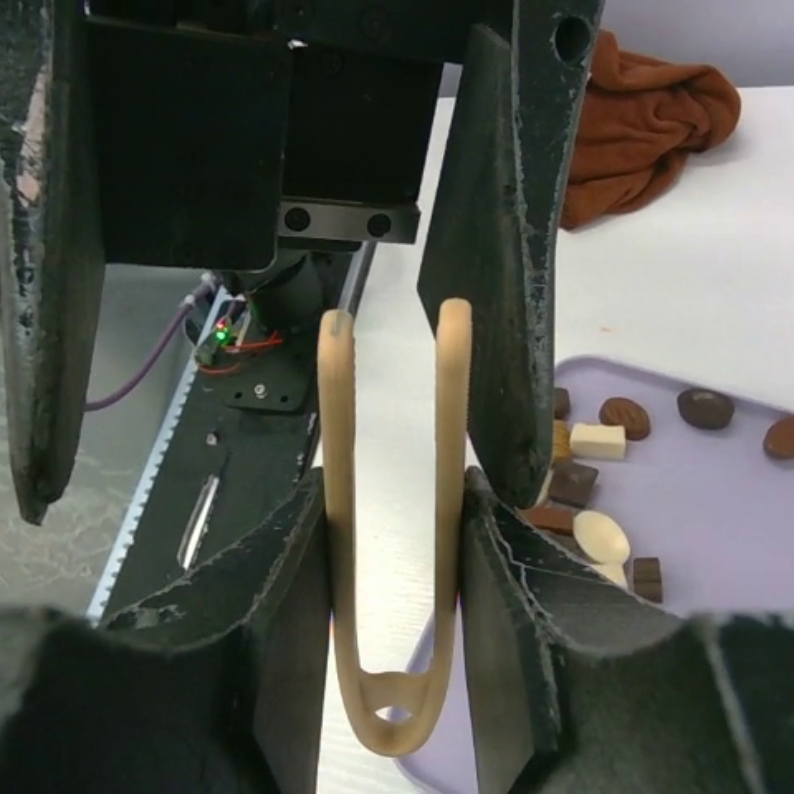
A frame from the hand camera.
Question: The lavender tray at (750, 521) never gets reached by a sideways scan starting at the image centre if the scan goes which way, right or left?
Answer: left

Question: If air were blown at the round mid-brown chocolate at (624, 414) from the outside inward toward the photo's middle, which way would the round mid-brown chocolate at (624, 414) be pushed, left or right?
Answer: left

